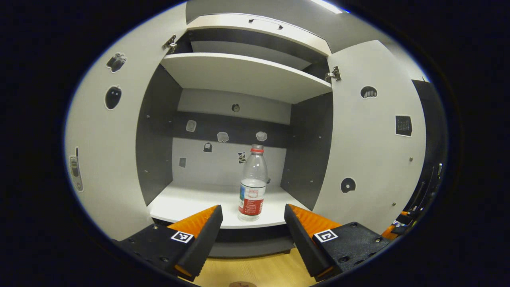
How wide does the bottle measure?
It measures about 5.6 centimeters.

